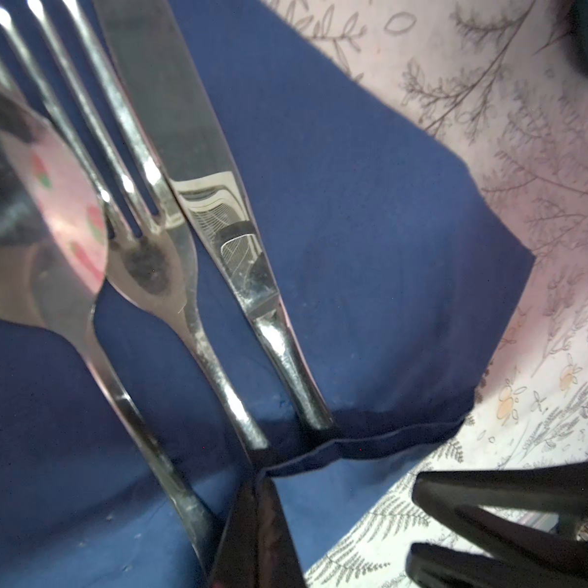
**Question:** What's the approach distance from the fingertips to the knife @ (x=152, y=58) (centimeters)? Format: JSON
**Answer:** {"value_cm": 2.3}

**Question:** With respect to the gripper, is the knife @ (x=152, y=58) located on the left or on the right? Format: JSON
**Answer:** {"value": "left"}

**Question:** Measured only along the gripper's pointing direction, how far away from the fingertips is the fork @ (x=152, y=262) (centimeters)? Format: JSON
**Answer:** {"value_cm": 1.5}

